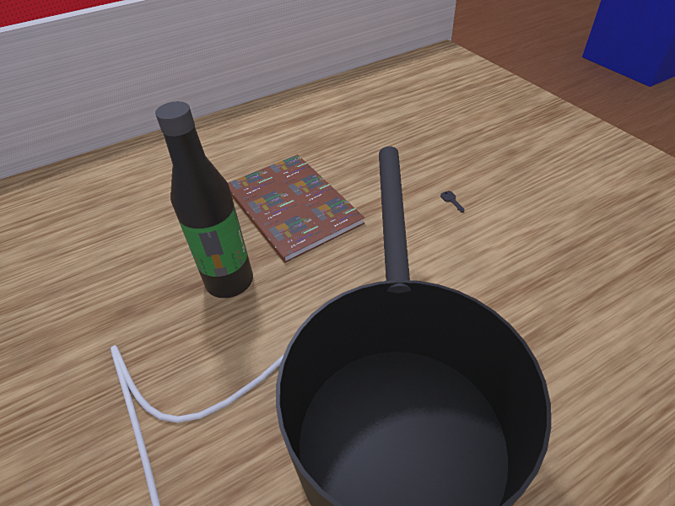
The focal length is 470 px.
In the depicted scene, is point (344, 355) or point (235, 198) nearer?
point (344, 355)

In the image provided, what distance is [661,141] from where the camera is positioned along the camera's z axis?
194.5 centimetres

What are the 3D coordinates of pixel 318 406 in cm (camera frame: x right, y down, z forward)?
(-1.8, 15.0, 45.6)

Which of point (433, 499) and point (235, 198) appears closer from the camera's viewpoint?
point (433, 499)

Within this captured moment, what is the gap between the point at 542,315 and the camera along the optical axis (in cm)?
52.1

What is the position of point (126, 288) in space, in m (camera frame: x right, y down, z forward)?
(-0.260, 0.044, 0.577)

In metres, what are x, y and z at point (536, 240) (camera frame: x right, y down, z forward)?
(0.255, -0.016, 0.600)

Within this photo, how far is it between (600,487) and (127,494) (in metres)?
0.409

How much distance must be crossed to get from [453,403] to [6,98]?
740 millimetres

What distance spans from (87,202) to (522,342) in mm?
631

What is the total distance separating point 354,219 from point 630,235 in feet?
1.160

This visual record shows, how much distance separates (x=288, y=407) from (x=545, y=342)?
11.31 inches

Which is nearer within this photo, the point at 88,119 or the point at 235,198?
the point at 235,198

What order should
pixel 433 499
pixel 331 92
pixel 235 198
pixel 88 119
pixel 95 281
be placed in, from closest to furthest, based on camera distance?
pixel 433 499 → pixel 95 281 → pixel 235 198 → pixel 88 119 → pixel 331 92

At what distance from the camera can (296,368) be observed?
1.309 feet

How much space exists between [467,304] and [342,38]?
681mm

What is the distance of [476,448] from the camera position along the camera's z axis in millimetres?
422

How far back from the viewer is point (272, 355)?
19.79 inches

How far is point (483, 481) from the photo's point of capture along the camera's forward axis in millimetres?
402

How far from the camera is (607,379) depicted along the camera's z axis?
46.6cm

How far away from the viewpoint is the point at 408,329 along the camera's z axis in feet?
1.520

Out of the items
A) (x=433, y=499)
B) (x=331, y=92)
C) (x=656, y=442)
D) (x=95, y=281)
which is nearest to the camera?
(x=433, y=499)

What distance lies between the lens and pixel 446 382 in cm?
46.7
